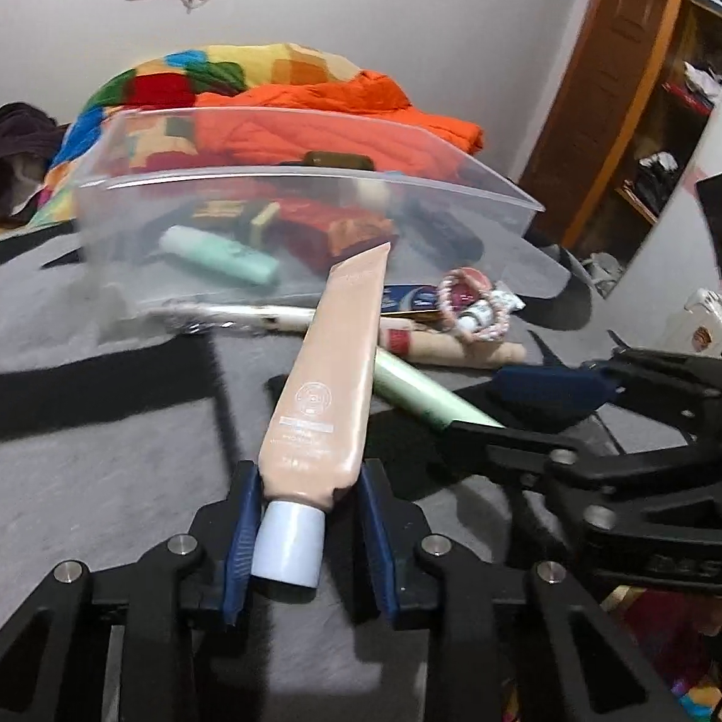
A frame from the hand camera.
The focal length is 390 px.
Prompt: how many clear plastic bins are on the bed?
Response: Just one

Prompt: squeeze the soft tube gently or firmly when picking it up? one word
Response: Gently

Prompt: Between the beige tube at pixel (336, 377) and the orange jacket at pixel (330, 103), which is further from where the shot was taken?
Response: The orange jacket.

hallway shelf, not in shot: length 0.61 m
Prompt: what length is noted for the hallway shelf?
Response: The hallway shelf is noted as 0.61 m long.

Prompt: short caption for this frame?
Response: Gripper at a cosmetic tube

